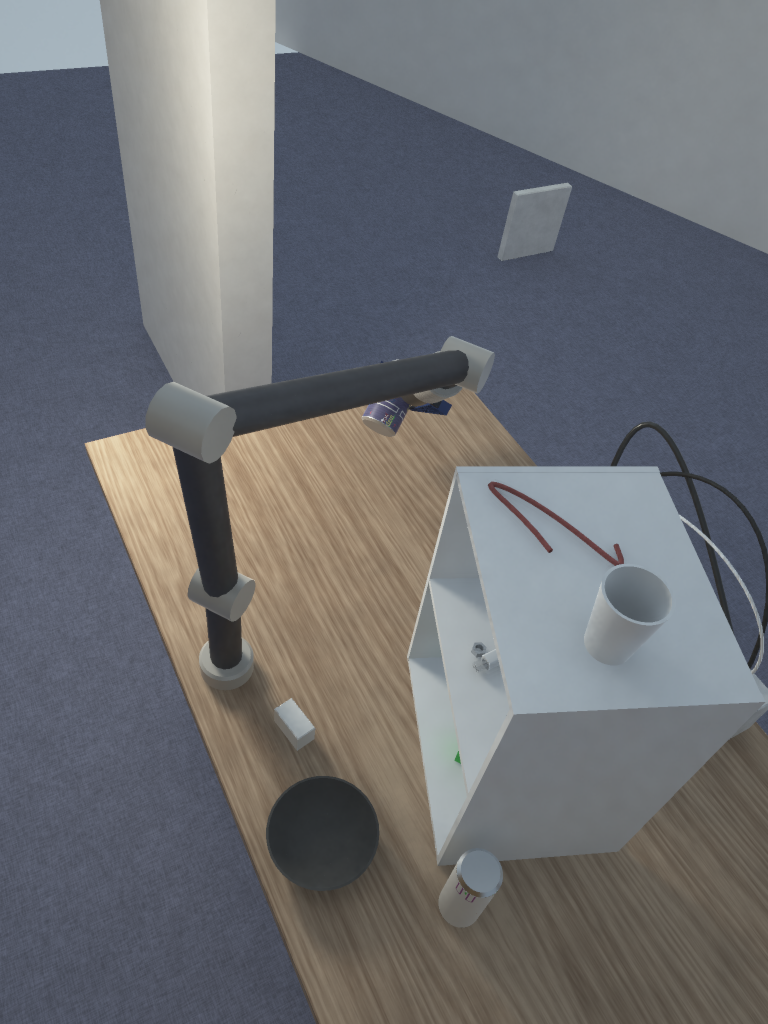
(1) Camera distance of the bowl at (322, 833)?
a. 4.487 metres
b. 1.032 metres
c. 1.684 metres
d. 2.749 metres
Solution: b
(2) Distance, the can at (470, 887) to the bowl at (322, 833)?
a. 0.087 metres
b. 0.229 metres
c. 0.053 metres
d. 0.141 metres
Solution: b
(3) Report the point-to-point distance between the spot at (100, 367) and the block at (294, 724).
a. 2.054 metres
b. 0.972 metres
Solution: a
(4) Please identify which of the can at (470, 887) and the spot at (431, 767) is nearest the camera.
a. the spot at (431, 767)
b. the can at (470, 887)
Solution: b
(5) When you look at this picture and think about how far things are from the camera, which would you say is nearer, the plug at (486, 661) or the spot at (100, 367)?
a. the plug at (486, 661)
b. the spot at (100, 367)
Solution: a
(6) What's the range from the camera to the block at (294, 724)?
a. 0.739 metres
b. 1.091 metres
Solution: b
(7) Which one is less deep in the scene, the spot at (439, 259) or the spot at (130, 999)?
a. the spot at (130, 999)
b. the spot at (439, 259)
Solution: a
